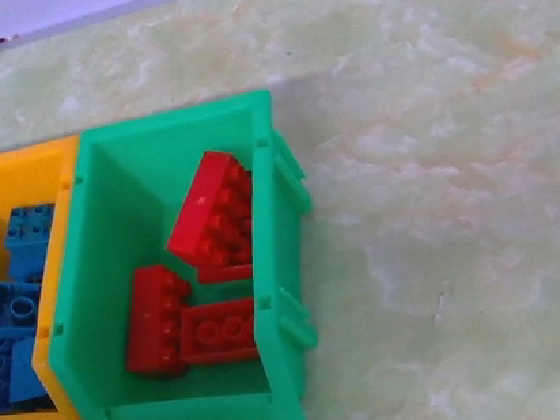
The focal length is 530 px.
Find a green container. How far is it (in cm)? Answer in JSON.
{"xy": [137, 163], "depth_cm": 32.8}
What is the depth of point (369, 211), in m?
0.336
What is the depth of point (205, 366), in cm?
32.4
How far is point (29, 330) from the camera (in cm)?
33.0
